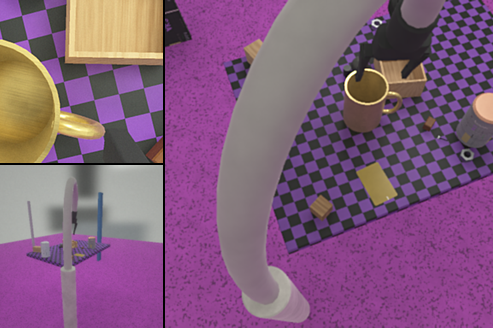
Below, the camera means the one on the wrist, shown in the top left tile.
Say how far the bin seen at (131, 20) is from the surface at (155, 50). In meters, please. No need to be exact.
approx. 0.04 m
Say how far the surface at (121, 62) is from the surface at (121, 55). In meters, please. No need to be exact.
approx. 0.05 m
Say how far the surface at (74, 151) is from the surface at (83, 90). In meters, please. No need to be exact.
approx. 0.06 m
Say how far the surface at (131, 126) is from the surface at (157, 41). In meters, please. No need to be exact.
approx. 0.09 m
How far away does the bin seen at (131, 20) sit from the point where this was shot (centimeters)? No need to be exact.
approx. 28 cm
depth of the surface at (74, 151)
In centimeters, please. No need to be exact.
approx. 27 cm
